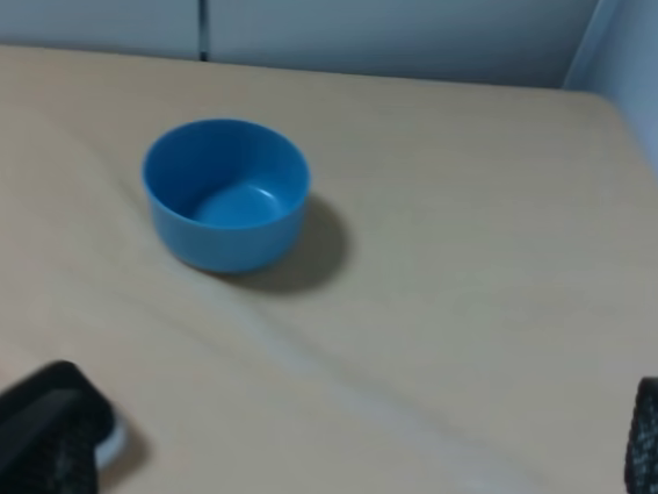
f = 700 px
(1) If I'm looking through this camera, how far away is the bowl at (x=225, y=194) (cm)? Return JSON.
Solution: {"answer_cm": 53.7}
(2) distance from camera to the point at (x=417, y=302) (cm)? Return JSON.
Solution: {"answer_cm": 49.2}
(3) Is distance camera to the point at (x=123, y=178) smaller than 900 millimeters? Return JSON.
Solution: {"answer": true}
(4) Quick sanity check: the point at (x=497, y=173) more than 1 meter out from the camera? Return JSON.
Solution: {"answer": false}
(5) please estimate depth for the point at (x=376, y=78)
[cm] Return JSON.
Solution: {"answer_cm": 67.4}
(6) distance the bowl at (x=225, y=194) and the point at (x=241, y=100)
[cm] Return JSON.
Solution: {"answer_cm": 12.4}
